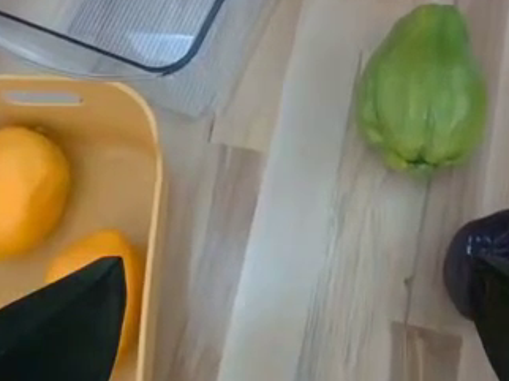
<question>What's the along-axis gap between the gripper tips and the yellow fruit seen at (15, 181) in meters? Leave out the unit.</question>
<answer>0.164</answer>
<question>Based on this wrist cam shot, is the yellow fruit seen at (15, 181) left of where the TCP is now?</question>
<answer>yes</answer>
